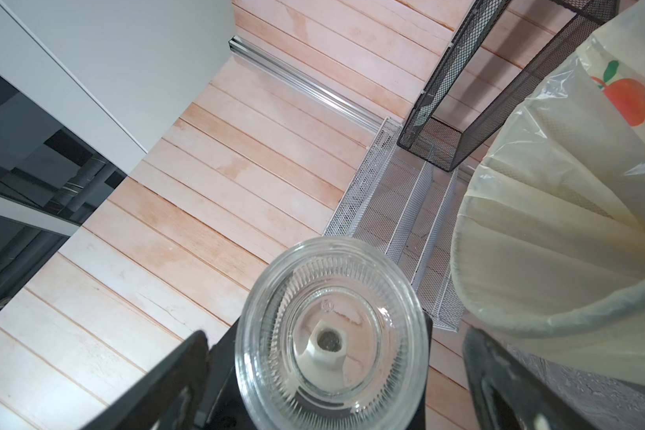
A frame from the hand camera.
Query: Is the cream orange-print liner at pixel (569,228) leftward or rightward of the gripper?
(1) right
(2) left
Result: (1)
Query: Lateral offset direction of the bin at pixel (530,322) relative to the TCP: left or right?
(1) right
(2) left
Result: (1)
Query: Determine if the end effector, advanced 3 cm along its pointing direction, would still be short of the bin at pixel (530,322).
(1) No
(2) Yes
Result: (2)
Query: Along the approach vector, what's the offset from the TCP to the cream orange-print liner at pixel (569,228)?
(1) 26.0 cm
(2) 18.3 cm
(3) 36.8 cm
(4) 52.1 cm
Result: (2)
